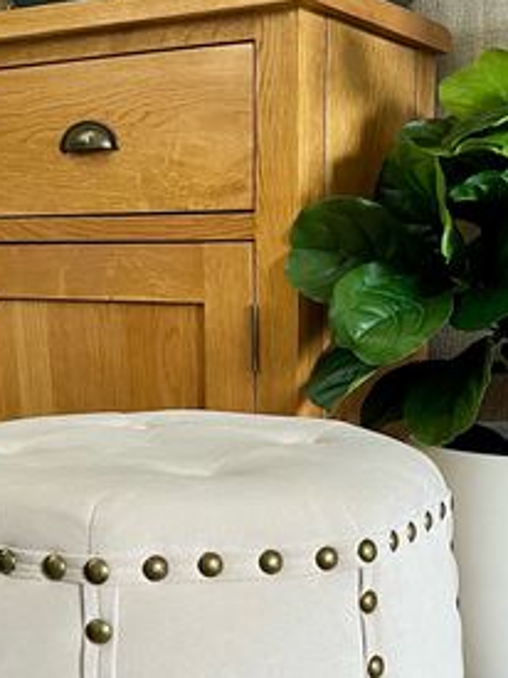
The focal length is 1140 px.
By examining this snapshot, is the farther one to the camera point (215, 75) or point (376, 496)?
point (215, 75)

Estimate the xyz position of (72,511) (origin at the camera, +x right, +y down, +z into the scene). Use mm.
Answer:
(-123, 117, 763)

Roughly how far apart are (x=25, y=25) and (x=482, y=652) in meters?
0.93

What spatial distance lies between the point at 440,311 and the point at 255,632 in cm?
51

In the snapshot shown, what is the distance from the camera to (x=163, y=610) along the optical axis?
742 millimetres

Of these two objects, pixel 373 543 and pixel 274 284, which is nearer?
pixel 373 543

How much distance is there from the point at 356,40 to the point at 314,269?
31 cm

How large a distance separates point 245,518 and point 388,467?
7.0 inches

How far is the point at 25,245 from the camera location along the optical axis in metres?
1.51

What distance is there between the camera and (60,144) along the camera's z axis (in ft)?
4.82

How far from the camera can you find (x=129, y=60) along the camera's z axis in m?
1.40

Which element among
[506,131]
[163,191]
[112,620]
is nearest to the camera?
[112,620]

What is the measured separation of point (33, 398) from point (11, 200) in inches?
10.1

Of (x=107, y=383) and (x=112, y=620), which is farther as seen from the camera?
(x=107, y=383)

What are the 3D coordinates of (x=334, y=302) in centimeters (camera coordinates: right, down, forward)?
(8, -4, 117)

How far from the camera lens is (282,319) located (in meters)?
1.31

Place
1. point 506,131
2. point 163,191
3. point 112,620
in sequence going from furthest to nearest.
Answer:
1. point 163,191
2. point 506,131
3. point 112,620

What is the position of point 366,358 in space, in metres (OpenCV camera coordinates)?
(0.11, 0.02, 1.14)

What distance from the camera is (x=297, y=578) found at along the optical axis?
772 mm

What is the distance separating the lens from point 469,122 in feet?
3.83

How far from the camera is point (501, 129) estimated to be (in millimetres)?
1183

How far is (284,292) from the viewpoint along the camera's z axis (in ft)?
4.28

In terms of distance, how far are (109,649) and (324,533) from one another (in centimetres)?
17
